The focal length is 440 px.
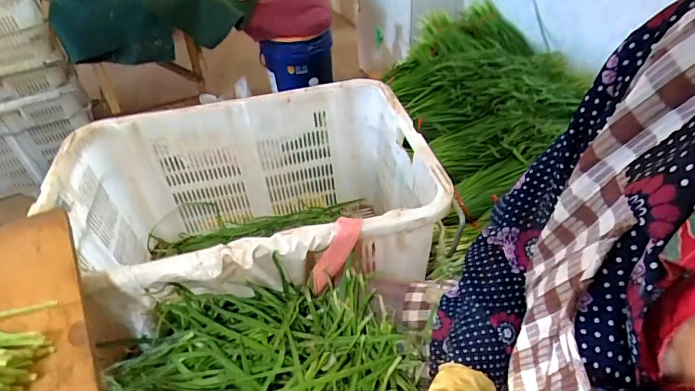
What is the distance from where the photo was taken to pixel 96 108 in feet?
5.505

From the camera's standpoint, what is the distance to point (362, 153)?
3.708ft

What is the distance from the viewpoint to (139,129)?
92.8cm

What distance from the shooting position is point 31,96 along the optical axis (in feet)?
4.608

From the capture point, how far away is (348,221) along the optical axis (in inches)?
25.70

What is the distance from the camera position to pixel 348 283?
635 millimetres

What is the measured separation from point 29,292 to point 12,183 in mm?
1346

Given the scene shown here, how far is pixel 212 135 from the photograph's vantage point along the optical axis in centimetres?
98.8

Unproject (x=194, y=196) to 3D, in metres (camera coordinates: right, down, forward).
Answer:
(-0.377, 0.003, 1.079)

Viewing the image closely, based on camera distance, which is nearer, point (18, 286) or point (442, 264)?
point (18, 286)

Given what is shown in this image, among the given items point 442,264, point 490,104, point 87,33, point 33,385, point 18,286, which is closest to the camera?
point 33,385

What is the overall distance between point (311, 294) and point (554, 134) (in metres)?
0.698

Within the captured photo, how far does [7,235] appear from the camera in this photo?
1.912ft

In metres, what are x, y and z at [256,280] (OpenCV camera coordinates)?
(-0.134, 0.125, 0.645)

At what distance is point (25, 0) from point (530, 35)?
154.8cm

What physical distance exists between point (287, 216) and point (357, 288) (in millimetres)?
562

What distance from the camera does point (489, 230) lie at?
433 millimetres

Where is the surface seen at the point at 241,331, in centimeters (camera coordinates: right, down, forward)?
(-15.0, 19.4, 62.3)

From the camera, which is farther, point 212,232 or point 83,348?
point 212,232

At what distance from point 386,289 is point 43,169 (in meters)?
1.505

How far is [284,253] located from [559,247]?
1.346 ft

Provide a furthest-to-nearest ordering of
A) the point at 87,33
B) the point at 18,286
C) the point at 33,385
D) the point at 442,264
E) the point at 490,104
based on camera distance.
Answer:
the point at 87,33 > the point at 490,104 > the point at 442,264 > the point at 18,286 > the point at 33,385

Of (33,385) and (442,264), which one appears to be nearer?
(33,385)
